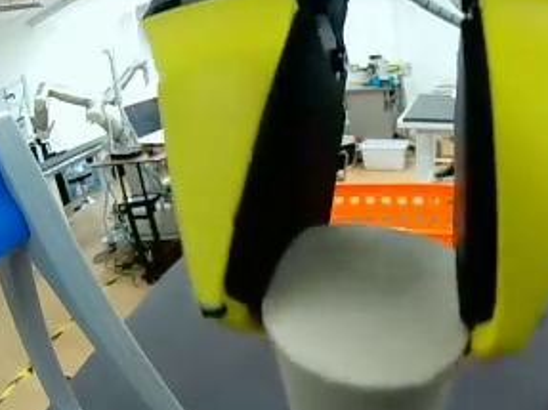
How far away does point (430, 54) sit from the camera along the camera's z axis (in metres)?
4.480

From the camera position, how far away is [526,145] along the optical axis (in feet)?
0.194

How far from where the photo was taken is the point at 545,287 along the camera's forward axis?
56 mm

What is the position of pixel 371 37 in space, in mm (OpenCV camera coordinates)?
(1093, -2144, 4651)

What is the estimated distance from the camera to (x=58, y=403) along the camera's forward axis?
27.9 cm

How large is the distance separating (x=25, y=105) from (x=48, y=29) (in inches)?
48.76

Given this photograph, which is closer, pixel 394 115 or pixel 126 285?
pixel 126 285

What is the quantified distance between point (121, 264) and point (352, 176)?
78.51 inches

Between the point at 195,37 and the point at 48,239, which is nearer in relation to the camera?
the point at 195,37

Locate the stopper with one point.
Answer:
[359, 340]

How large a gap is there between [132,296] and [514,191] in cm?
228.4

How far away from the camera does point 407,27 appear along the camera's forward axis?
4.465 m

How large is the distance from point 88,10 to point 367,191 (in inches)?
228.10

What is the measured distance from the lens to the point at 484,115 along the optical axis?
6.2 centimetres

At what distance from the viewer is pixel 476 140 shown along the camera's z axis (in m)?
0.062

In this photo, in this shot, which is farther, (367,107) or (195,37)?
(367,107)

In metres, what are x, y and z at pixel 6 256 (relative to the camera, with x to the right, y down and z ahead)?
(-0.173, 0.020, 0.219)

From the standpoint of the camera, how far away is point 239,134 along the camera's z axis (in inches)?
2.85
